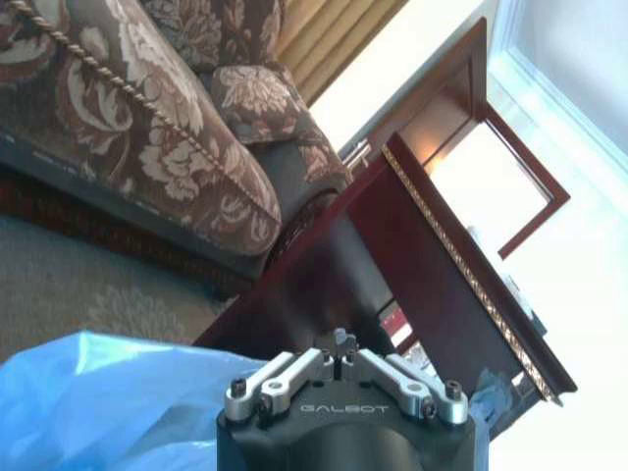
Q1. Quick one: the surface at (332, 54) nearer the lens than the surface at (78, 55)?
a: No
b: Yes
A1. a

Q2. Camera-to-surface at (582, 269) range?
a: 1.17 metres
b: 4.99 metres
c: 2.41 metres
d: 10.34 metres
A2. c

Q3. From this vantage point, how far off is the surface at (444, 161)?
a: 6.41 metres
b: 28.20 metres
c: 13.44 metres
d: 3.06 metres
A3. d

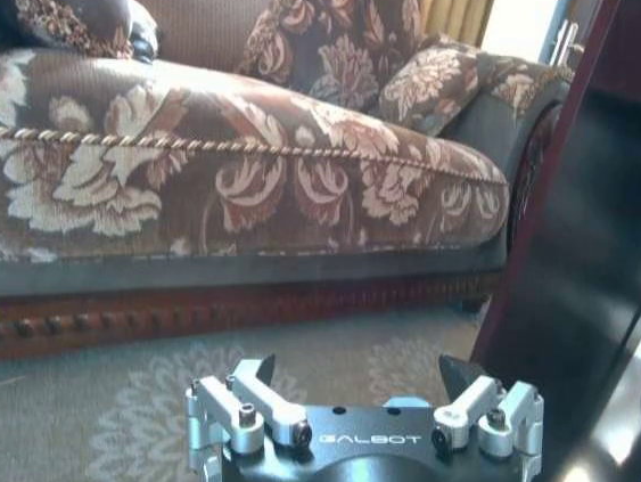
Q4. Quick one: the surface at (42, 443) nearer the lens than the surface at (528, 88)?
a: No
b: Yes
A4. b

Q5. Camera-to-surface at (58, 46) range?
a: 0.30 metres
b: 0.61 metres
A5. b

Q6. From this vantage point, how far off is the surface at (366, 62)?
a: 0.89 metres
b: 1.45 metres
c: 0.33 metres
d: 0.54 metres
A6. b

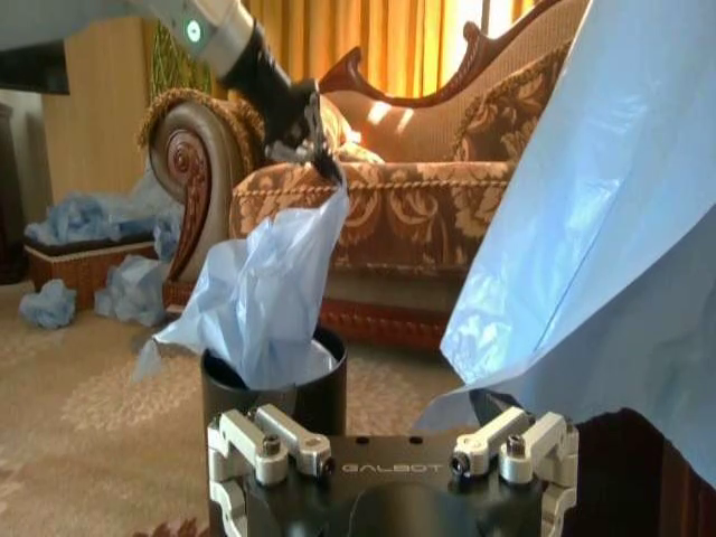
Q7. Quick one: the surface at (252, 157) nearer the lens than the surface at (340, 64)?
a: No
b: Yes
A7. b

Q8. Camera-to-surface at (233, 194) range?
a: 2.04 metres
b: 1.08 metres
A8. b

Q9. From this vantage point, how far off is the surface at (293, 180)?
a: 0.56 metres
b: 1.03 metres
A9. b

